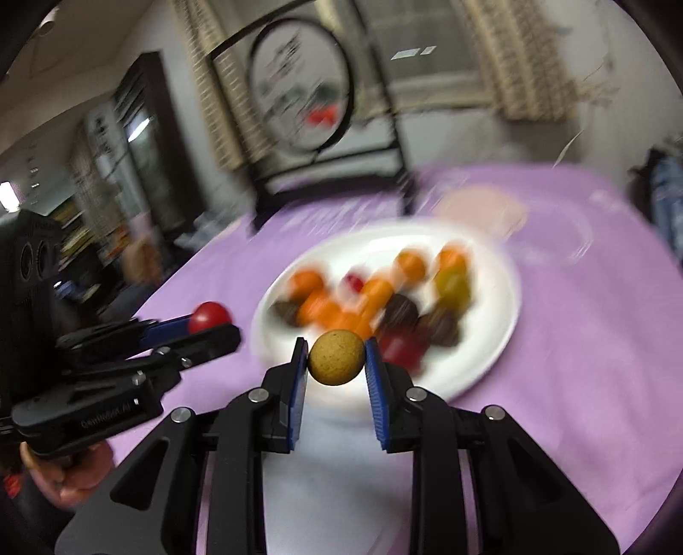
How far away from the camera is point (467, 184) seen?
41.3 cm

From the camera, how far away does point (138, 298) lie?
56.67 inches

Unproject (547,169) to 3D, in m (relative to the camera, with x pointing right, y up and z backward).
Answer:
(0.422, 0.221, -0.369)

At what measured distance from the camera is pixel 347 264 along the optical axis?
33.1 centimetres

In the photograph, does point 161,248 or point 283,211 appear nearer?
point 283,211

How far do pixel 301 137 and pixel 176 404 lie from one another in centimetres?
49.5

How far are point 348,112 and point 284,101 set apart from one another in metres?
0.162

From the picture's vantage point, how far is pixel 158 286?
62.01 inches

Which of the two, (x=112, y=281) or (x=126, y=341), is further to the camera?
(x=112, y=281)

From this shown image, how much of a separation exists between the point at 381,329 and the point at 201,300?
311 mm

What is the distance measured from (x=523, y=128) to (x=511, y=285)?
0.934 m

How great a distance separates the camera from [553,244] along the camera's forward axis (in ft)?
0.773

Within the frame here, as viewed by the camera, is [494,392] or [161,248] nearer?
[494,392]

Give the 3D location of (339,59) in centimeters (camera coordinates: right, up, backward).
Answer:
(0.2, 33.5, -29.7)

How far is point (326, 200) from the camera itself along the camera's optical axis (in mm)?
553

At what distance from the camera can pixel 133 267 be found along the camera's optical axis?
59.29 inches

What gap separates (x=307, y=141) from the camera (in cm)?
46.4

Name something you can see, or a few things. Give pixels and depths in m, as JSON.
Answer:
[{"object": "round tan-yellow fruit", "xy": [336, 357], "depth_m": 0.107}, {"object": "white oval plate", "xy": [491, 342], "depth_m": 0.168}]
